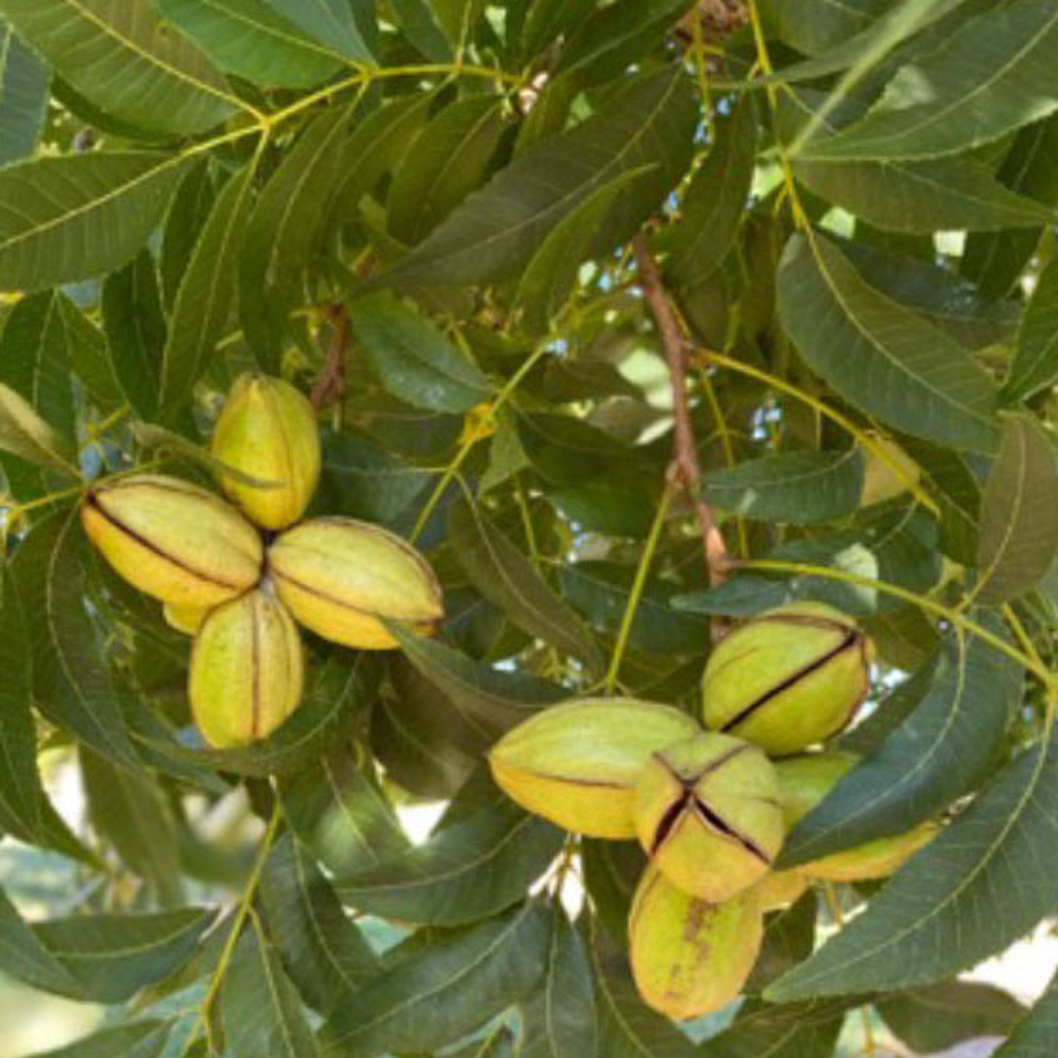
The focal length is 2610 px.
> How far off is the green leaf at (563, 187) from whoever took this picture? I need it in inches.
25.3 inches
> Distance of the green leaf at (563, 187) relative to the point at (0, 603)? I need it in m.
0.171 metres
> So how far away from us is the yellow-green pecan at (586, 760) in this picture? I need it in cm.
57.0 centimetres
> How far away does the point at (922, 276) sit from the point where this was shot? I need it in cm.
67.4 centimetres
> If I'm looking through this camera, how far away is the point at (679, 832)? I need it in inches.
21.4 inches
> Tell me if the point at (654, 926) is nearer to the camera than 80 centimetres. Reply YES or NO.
YES
